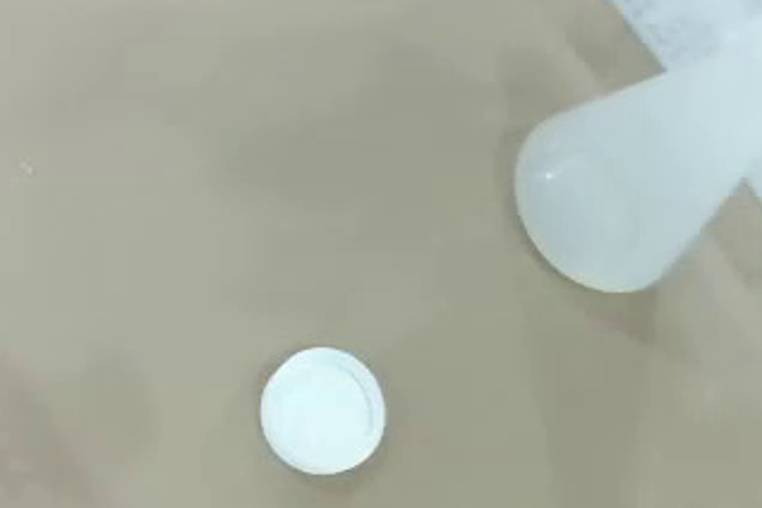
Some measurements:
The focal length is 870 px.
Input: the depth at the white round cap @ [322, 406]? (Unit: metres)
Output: 0.364 metres or so.
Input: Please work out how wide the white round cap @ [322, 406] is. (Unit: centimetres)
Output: About 5.5 centimetres.
